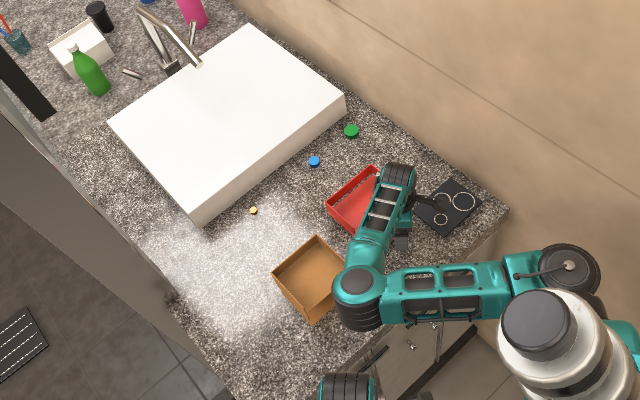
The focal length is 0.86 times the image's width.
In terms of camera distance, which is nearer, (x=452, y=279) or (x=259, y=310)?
(x=452, y=279)

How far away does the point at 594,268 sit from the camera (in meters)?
0.787

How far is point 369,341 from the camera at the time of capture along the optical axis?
1.165 m

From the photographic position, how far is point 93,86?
1636mm

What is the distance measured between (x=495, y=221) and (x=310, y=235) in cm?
42.7

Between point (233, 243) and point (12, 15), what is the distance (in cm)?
132.6

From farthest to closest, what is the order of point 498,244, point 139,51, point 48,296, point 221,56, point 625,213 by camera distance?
point 48,296 > point 139,51 > point 221,56 > point 498,244 > point 625,213

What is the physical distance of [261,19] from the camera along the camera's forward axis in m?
1.699

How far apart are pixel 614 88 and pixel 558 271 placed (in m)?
0.284

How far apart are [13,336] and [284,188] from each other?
1534mm

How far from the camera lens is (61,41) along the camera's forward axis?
1.672 meters

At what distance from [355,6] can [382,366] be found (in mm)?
901

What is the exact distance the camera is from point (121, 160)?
1.526 meters

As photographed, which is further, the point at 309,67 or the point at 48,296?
the point at 48,296

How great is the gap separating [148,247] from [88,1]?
1.067 m

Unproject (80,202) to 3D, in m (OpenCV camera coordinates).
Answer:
(-0.398, 0.004, 0.918)

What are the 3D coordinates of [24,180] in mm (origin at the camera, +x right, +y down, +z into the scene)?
(-440, -29, 822)

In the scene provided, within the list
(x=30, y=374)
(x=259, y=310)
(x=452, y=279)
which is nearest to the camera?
(x=452, y=279)

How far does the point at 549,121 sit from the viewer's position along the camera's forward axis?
972 mm

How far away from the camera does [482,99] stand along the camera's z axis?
1.083 m

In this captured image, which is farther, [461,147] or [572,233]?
[461,147]

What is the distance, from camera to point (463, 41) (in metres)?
1.014

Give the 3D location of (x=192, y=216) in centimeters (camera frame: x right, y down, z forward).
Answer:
(-30.4, 3.9, 131.6)
